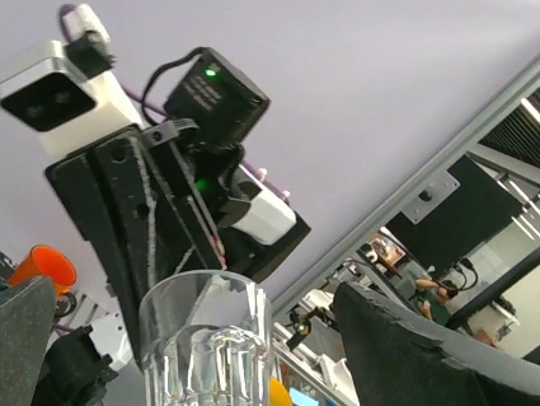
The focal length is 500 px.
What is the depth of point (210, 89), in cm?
33.8
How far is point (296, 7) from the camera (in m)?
0.774
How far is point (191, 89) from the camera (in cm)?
34.3
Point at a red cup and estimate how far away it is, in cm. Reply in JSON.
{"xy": [43, 260], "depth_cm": 81.8}
